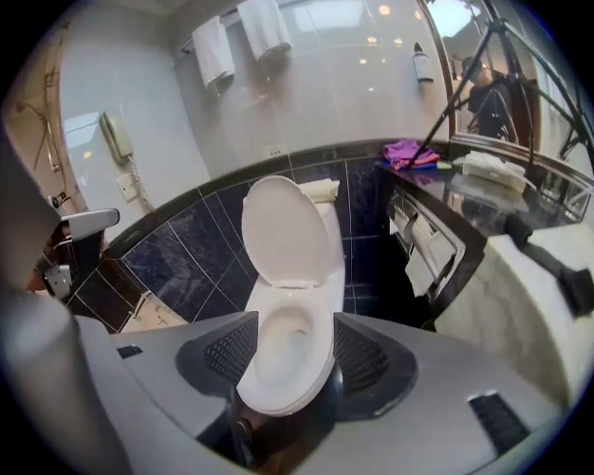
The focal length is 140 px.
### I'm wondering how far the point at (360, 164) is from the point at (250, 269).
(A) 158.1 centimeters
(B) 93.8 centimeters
(B)

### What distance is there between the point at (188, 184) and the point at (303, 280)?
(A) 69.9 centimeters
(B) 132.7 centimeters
(A)

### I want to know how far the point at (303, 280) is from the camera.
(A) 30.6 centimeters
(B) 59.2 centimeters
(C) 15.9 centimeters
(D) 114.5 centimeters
(B)

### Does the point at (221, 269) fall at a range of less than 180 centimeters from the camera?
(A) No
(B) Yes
(B)

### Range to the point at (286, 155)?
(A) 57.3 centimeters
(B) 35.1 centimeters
(A)

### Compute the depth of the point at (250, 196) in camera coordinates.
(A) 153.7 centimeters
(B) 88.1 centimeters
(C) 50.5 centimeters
(C)

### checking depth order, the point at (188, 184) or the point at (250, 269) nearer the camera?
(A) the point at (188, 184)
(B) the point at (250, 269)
(A)

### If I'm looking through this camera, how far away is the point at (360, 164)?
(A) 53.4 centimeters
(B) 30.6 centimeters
(A)

